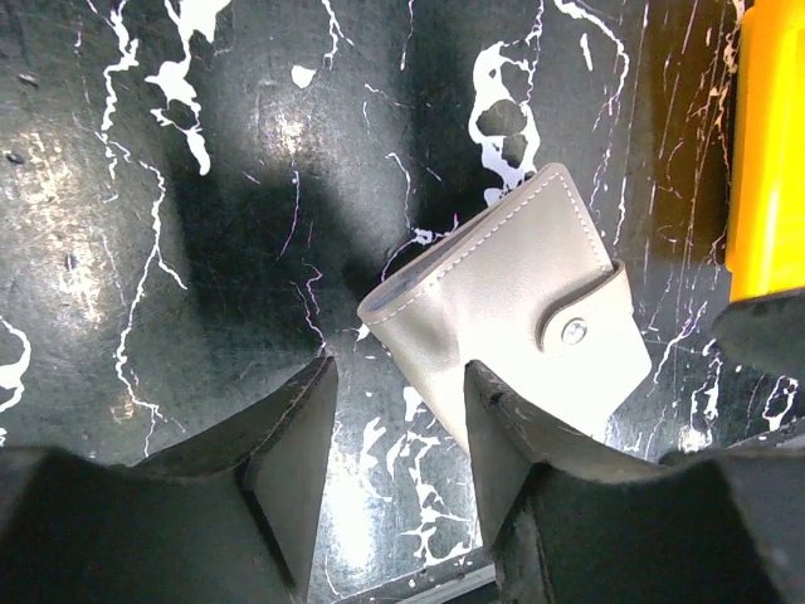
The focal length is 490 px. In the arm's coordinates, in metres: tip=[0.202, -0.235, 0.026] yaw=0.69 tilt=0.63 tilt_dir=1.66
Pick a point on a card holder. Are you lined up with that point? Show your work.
Card holder: pixel (521, 292)
Spot straight below the gripper: (392, 363)
Gap right in the image ≈ 0.042 m
Gap up in the image ≈ 0.021 m
Image right, in the arm's axes = (cos(yaw), sin(yaw)) = (cos(0.69), sin(0.69)) = (0.771, 0.637)
Image up, in the arm's axes = (-sin(yaw), cos(yaw)) = (-0.637, 0.771)
Move = gap right · image right + gap up · image up = 0.042 · (0.771, 0.637) + 0.021 · (-0.637, 0.771) = (0.019, 0.043) m
Target = tip + move = (0.202, -0.235) + (0.019, 0.043) = (0.221, -0.192) m
Distance to move = √(0.019² + 0.043²) = 0.047 m
Lined up (within 0.02 m)? 0.047 ≥ 0.02, so no
